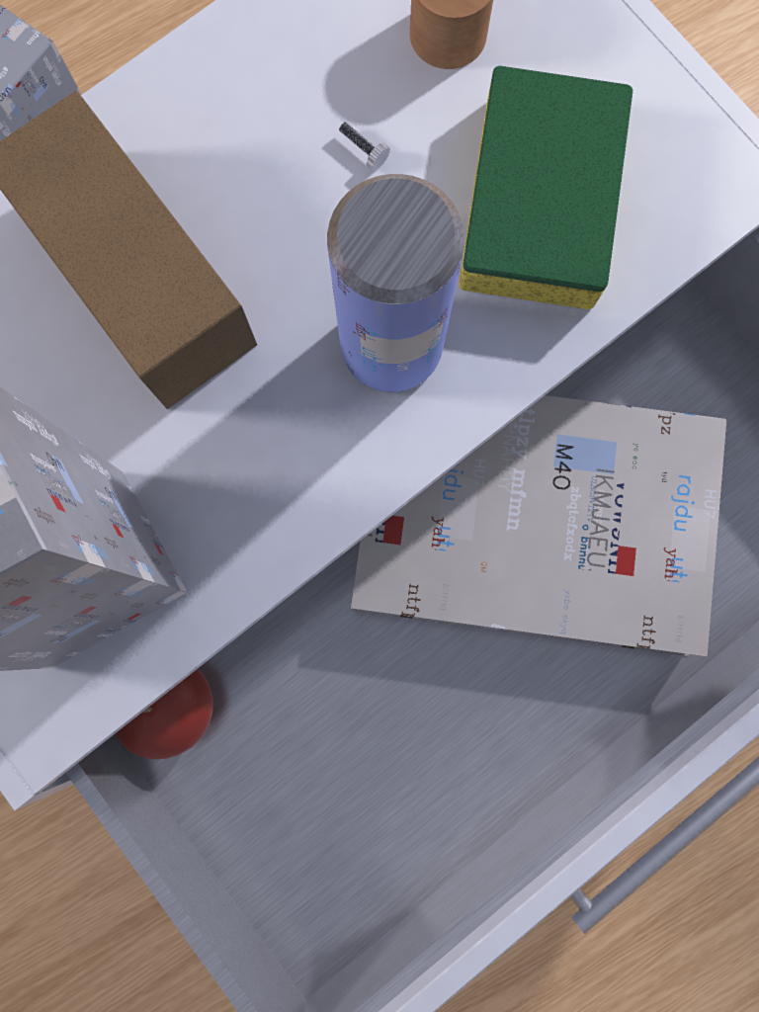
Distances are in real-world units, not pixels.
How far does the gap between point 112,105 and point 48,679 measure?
307 millimetres

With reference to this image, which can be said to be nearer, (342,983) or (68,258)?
(68,258)

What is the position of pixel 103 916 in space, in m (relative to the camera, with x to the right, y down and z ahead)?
(-0.234, 0.348, 0.804)

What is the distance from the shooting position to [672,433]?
22.49 inches

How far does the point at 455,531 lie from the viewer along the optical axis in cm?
56.2

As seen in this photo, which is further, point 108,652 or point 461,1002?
point 461,1002

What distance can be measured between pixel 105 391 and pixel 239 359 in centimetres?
7.1

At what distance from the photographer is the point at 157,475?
1.589 feet

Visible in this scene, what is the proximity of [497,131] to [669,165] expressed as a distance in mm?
101

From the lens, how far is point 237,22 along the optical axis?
52.2 centimetres

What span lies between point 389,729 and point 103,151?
1.175 feet

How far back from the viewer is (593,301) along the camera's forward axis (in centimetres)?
48.4

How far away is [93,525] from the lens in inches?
13.80

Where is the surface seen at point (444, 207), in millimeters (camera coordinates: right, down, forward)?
(25, -114, 364)

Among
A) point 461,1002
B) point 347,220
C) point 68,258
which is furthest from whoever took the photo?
point 461,1002

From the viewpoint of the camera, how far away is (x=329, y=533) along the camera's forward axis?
0.480 metres

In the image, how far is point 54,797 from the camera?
81.9 centimetres
